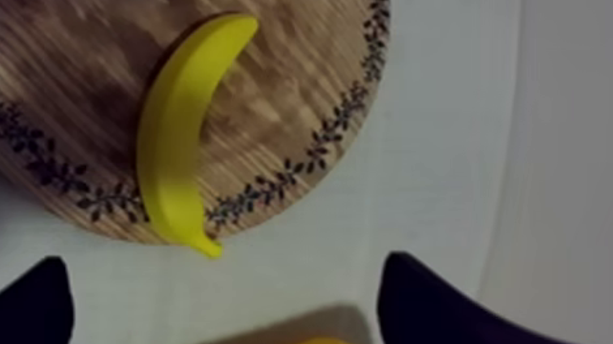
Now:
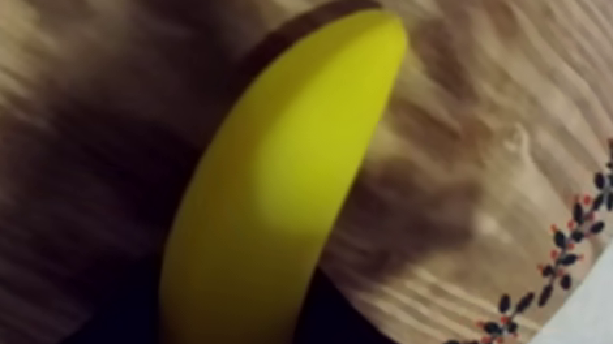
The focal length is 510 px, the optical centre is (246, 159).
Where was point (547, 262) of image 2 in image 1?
[309, 147]
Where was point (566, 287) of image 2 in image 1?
[322, 167]
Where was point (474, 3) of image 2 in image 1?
[275, 17]
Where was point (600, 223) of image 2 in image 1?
[339, 135]
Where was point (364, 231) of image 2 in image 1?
[219, 104]
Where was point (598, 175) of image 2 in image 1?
[335, 108]
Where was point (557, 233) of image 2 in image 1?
[314, 133]
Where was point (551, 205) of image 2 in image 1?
[310, 117]
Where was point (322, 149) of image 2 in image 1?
[215, 40]
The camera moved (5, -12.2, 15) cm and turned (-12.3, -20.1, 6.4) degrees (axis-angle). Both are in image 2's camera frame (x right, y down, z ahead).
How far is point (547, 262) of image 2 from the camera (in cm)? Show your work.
Match in image 1: (309, 147)
Lens distortion: too large to triangulate
Estimated depth ~ 14.5 cm
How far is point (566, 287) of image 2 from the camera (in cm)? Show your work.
Match in image 1: (322, 167)
Lens distortion: too large to triangulate
Estimated depth ~ 15.0 cm
